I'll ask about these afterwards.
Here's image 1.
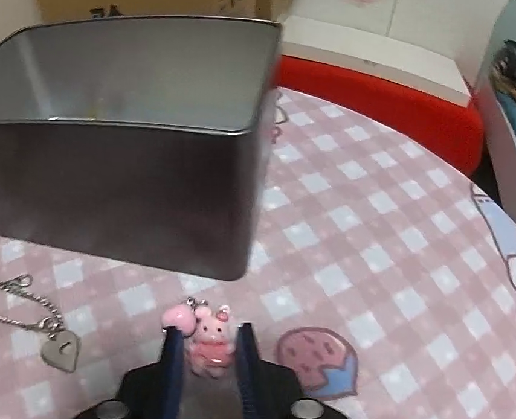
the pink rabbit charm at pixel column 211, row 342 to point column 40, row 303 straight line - 7.3 centimeters
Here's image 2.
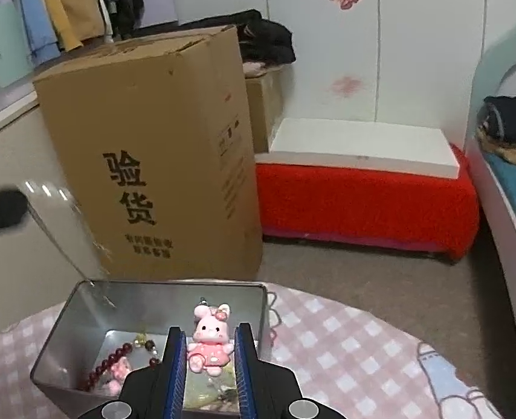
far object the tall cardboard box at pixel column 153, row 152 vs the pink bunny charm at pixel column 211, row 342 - The tall cardboard box
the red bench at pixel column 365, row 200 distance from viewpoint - 120.6 centimeters
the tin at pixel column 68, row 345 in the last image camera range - 23.5 centimeters
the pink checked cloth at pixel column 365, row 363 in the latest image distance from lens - 26.0 centimeters
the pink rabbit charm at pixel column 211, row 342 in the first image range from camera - 12.0 centimeters
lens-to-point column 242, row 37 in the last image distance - 106.6 centimeters
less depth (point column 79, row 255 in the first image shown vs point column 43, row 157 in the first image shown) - Point column 43, row 157 in the first image shown
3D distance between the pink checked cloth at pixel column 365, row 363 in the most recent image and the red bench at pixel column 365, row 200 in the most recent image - 99.6 centimeters
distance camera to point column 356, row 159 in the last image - 119.0 centimeters
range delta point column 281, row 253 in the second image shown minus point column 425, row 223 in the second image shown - 22.0 centimeters
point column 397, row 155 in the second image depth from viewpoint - 117.7 centimeters
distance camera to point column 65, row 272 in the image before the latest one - 13.9 centimeters
